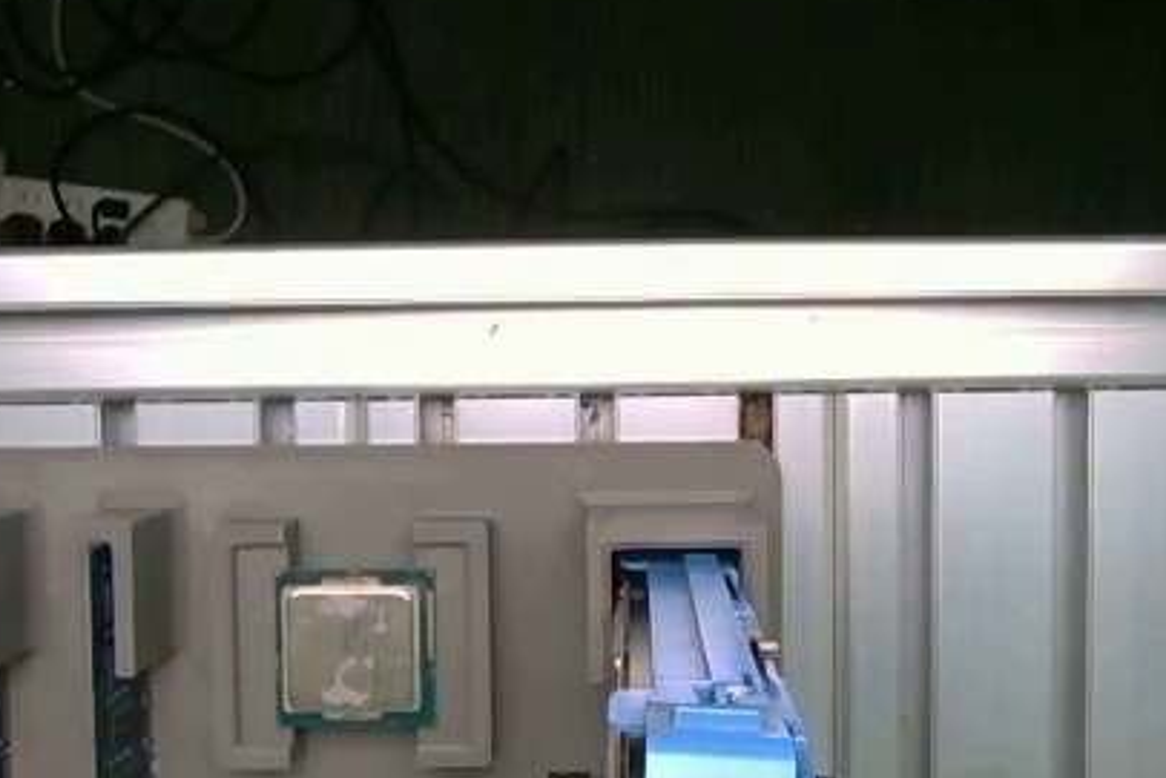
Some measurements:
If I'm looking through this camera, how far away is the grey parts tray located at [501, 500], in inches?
It's 10.9 in away.
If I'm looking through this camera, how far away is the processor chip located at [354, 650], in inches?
It's 10.4 in away.
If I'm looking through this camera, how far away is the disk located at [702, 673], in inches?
It's 6.4 in away.
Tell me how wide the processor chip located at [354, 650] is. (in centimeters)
Roughly 3.6 cm.
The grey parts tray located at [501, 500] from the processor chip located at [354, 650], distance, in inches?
That's roughly 1.9 in.
